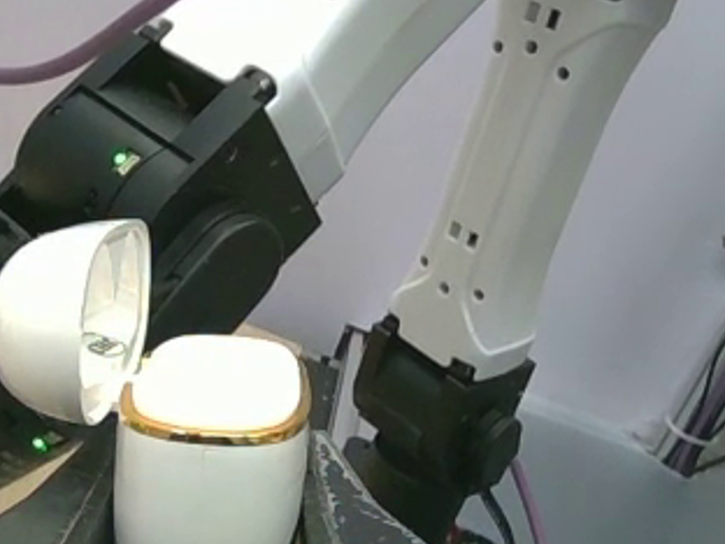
Is point <623, 301> more in the foreground than point <198, 328>?
(A) No
(B) Yes

A

Roughly how much farther back than point <303, 440> is point <598, 275>?
(A) 27 in
(B) 51 in

A

Any idea how far point <198, 328> is from point <52, 426>? A rough figure will do.

2 in.

What is the direct line distance between point <421, 161> and point <386, 277>?
(A) 9 in
(B) 4 in

B

Q: distance between point <303, 440> and point <598, 275>?
(A) 20 in
(B) 28 in

B

